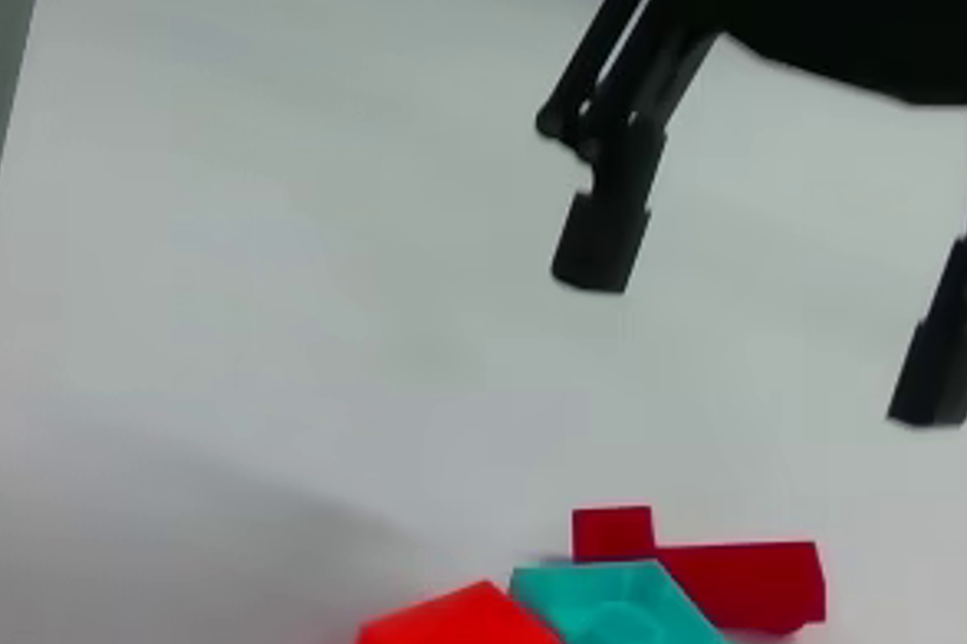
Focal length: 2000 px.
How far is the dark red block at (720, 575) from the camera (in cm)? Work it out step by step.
True size ~ 4.9 cm
Edges: (573, 545), (827, 598)
Apparent size = sqrt((827 - 573)**2 + (598 - 545)**2) = 259 px
Depth = focal length * true size / apparent size = 2000 * 4.9 / 259 = 37.8 cm
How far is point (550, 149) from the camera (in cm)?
60.7
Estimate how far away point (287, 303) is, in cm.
47.2
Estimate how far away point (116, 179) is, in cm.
51.9
